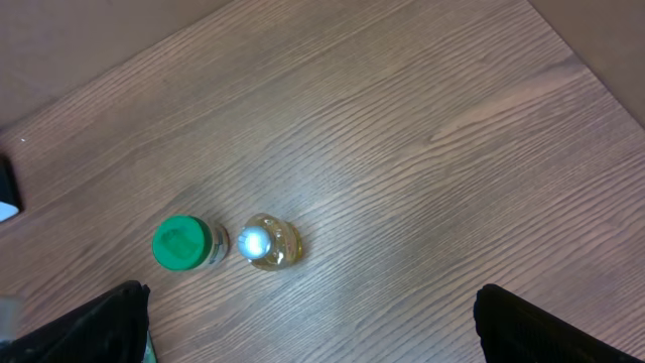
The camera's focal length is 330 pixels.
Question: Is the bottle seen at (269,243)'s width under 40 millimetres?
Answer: No

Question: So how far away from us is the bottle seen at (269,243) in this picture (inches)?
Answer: 14 inches

